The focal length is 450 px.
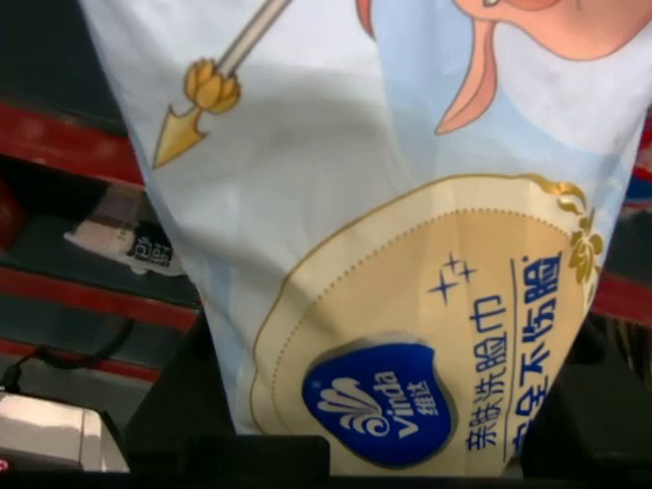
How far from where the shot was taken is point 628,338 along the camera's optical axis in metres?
0.87

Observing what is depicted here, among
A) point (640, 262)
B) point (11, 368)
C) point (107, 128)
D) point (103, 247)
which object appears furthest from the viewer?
point (11, 368)

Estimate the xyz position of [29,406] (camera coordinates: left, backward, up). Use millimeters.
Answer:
(567, -868, -311)

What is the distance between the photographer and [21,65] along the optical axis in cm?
32.0

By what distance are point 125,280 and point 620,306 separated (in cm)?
64.6

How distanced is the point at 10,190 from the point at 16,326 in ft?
1.58

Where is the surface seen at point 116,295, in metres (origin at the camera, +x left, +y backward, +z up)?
(0.314, -0.678, -0.077)

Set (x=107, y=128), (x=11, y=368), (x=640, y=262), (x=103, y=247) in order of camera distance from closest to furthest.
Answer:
(x=107, y=128)
(x=640, y=262)
(x=103, y=247)
(x=11, y=368)

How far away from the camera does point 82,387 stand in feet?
3.27

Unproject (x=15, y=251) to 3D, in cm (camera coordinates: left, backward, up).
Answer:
(45.2, -66.3, -1.1)

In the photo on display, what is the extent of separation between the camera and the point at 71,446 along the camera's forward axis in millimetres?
856

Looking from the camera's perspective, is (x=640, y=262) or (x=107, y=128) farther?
(x=640, y=262)

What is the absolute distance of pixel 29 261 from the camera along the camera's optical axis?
66.3cm

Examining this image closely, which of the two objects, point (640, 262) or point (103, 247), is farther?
point (103, 247)

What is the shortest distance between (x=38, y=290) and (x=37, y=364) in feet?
1.38

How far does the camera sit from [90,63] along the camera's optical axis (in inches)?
13.21

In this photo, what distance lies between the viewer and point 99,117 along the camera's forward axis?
0.32 metres

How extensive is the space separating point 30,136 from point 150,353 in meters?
0.80

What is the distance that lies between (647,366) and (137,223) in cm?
97.4

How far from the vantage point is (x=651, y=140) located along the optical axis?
0.33 meters

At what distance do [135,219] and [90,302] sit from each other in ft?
0.48

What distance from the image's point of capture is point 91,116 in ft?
1.04

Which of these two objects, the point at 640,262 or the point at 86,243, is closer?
the point at 640,262
